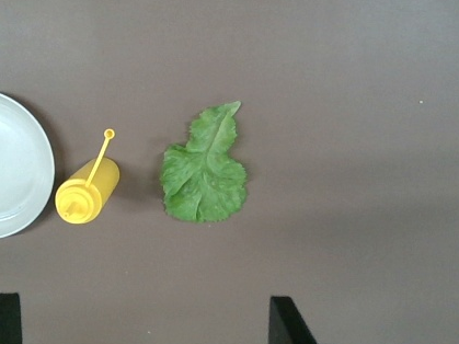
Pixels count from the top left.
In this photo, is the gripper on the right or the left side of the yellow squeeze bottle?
right
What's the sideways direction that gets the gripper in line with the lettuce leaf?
right
